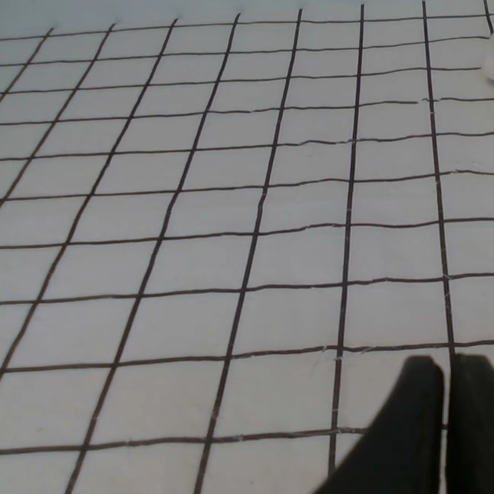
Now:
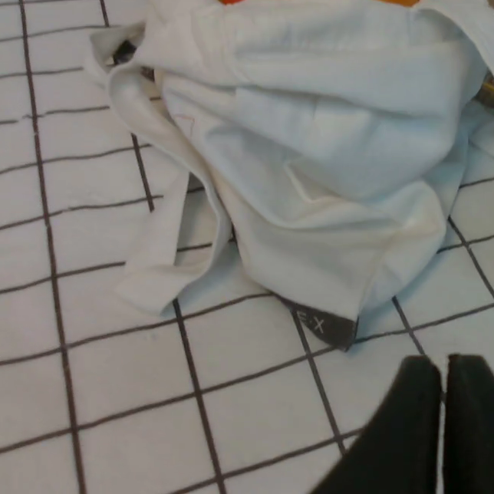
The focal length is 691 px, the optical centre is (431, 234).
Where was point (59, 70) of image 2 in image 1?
[451, 68]
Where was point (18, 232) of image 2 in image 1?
[414, 183]
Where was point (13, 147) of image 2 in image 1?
[413, 121]
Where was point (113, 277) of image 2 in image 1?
[492, 230]
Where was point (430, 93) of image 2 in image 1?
out of view
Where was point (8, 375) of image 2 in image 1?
[401, 290]
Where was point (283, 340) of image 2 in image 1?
out of view
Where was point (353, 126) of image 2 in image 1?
out of view
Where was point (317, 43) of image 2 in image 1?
out of view
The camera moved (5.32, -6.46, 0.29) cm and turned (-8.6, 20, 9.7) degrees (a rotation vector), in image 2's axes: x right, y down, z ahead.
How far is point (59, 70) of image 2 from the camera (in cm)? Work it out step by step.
Same point in image 1: (451, 68)
Lens distortion: small
Corrected for the turn = (451, 68) rotated by (8.6, -20, -9.7) degrees = (155, -41)
Parallax in y = -41 − 70 = -111 px
Pixels from centre = -41 − 234 = -275 px
Depth = (focal length × move down − pixels from centre × move ahead) ÷ parallax = (691 × (-6.46) − (-275) × 0.29) ÷ (-111) = (-4463.86 − (-79.75)) ÷ (-111) = -4384.11 ÷ (-111) = 39.5 cm
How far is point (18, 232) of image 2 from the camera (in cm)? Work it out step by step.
Same point in image 1: (414, 183)
Lens distortion: small
Corrected for the turn = (414, 183) rotated by (8.6, -20, -9.7) degrees = (138, 94)
Parallax in y = 94 − 232 = -138 px
Pixels from centre = 94 − 234 = -140 px
Depth = (focal length × move down − pixels from centre × move ahead) ÷ parallax = (691 × (-6.46) − (-140) × 0.29) ÷ (-138) = (-4463.86 − (-40.6)) ÷ (-138) = -4423.26 ÷ (-138) = 32.1 cm
